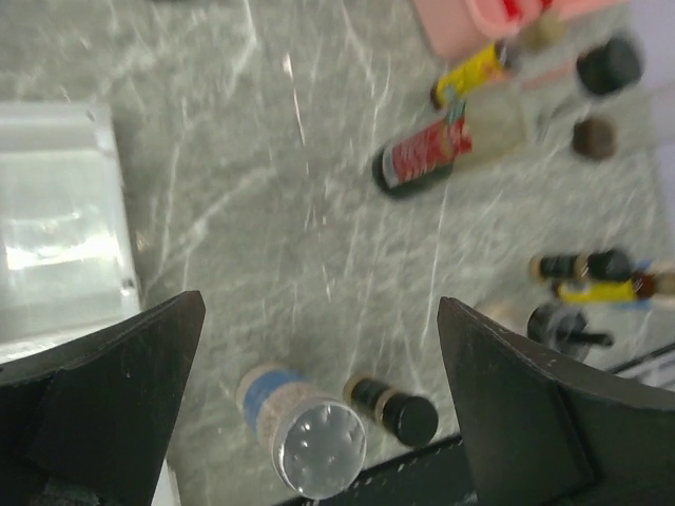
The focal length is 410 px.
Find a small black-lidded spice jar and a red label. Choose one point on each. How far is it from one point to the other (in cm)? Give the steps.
Small black-lidded spice jar: pixel (406, 415), depth ~ 31.9 cm
Red label: pixel (435, 147), depth ~ 34.1 cm
Gap across the image ~ 21.6 cm
Depth gap = 34.1 - 31.9 = 2.2 cm
Distance = sqrt(gap across the image**2 + depth gap**2) = sqrt(21.6**2 + 2.2**2) = 21.7 cm
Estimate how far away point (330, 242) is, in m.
0.419
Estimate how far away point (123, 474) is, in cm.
9.5
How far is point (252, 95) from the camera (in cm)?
40.0
